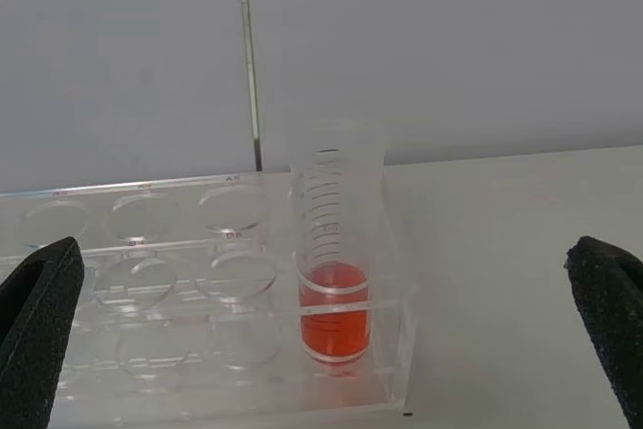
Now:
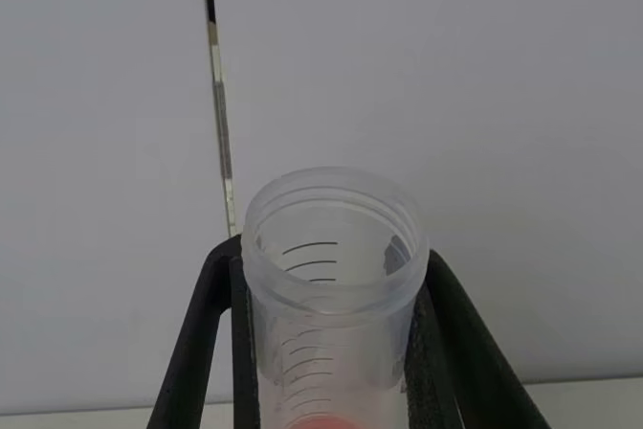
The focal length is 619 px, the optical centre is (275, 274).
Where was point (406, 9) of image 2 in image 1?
out of view
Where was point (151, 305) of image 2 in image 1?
[159, 70]
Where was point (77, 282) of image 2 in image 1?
[85, 42]
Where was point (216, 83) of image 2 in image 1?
out of view
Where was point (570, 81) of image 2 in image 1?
out of view
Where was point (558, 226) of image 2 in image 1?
out of view
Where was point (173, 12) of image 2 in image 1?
out of view
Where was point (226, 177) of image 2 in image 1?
out of view
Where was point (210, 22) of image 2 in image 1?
out of view
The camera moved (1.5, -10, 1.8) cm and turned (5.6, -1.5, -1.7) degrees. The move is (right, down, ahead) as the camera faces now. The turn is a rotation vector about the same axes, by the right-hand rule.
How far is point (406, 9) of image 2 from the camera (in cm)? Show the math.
Same point in image 1: out of view, so can't triangulate
Depth ≈ 24.8 cm
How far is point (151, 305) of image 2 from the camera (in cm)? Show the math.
Same point in image 1: (159, 70)
Lens distortion: small
Without the rotation = (159, 70) rotated by (-5.6, 1.5, 1.7) degrees = (184, 133)
Parallax in y = 133 - 305 = -172 px
Pixels from centre = 133 - 274 = -141 px
Depth = (focal length × move down - pixels from centre × move ahead) / parallax = (619 × (-10) - (-141) × 1.8) / (-172) = (-6190 - (-253.8)) / (-172) = -5936.2 / (-172) = 34.5 cm
